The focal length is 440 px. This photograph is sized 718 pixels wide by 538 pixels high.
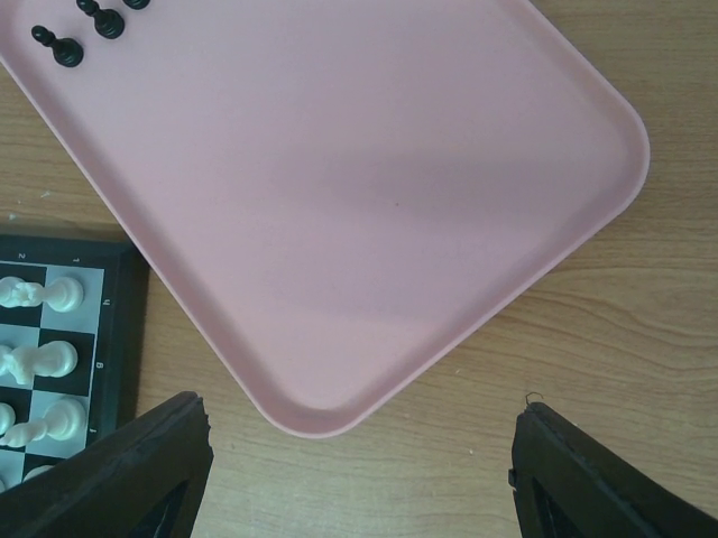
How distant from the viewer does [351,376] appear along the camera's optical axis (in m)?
0.217

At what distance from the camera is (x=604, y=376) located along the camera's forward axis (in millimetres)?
204

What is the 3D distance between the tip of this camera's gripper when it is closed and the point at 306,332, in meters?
0.128

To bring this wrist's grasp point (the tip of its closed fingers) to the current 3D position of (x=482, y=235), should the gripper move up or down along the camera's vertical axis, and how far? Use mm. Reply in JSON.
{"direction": "up", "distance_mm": 49}

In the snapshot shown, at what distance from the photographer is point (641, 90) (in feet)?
0.683

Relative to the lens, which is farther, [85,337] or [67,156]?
[67,156]

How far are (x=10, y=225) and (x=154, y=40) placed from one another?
0.133 meters

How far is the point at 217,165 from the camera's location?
0.232 m

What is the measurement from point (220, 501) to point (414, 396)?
11.4 cm

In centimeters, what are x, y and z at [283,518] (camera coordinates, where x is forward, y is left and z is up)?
(21.9, 3.8, -12.6)

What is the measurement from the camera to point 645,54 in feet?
0.685

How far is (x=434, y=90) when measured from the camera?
0.219m

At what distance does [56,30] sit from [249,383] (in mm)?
228

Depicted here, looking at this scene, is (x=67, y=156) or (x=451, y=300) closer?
(x=451, y=300)

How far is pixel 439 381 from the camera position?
0.213 meters

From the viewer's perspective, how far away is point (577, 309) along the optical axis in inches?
8.14

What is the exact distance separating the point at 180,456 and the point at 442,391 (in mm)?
154

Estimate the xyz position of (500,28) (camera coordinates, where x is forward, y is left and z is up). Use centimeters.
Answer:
(21.6, -7.0, 11.9)

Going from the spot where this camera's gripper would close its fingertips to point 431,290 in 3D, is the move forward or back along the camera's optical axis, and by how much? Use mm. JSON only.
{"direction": "forward", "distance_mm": 118}

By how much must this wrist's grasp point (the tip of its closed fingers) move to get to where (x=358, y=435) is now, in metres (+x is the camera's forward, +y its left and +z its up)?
(0.121, 0.002, -0.049)

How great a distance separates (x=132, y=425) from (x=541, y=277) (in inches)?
7.36

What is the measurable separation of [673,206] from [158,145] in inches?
10.25

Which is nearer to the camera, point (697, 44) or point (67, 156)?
point (697, 44)

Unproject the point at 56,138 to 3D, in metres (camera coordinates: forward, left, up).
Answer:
(0.248, 0.172, 0.074)

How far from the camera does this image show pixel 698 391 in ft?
0.650
